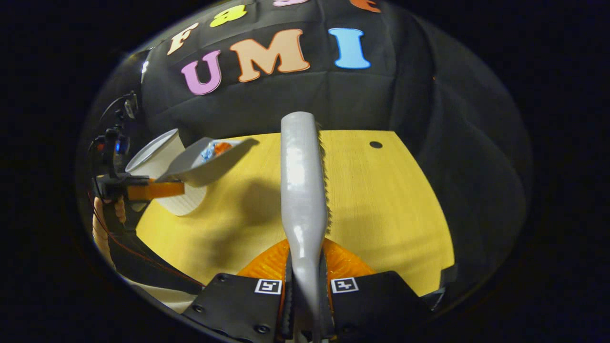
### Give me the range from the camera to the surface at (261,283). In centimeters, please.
Depth: 6.3cm.

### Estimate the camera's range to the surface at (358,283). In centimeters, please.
Around 6.0cm.

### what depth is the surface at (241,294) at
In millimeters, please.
About 52mm.

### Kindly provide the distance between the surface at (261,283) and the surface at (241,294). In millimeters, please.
I'd say 13mm.

